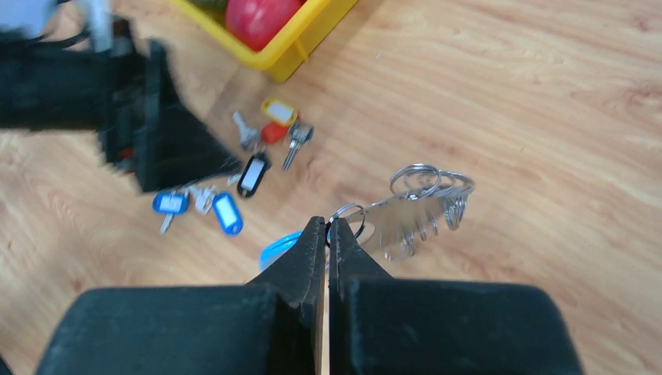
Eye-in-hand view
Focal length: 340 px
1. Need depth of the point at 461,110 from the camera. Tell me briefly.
Looks like 30.8 cm.
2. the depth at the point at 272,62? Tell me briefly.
Looks like 31.3 cm.
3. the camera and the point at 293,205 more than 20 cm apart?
yes
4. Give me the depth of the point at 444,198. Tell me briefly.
The depth is 28.2 cm.
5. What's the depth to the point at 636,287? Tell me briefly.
Looks like 24.2 cm.
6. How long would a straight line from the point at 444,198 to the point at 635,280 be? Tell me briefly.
My estimate is 14.5 cm.
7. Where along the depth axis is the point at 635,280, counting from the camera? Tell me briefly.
Maybe 24.3 cm.
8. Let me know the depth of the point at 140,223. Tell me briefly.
That's 37.4 cm.
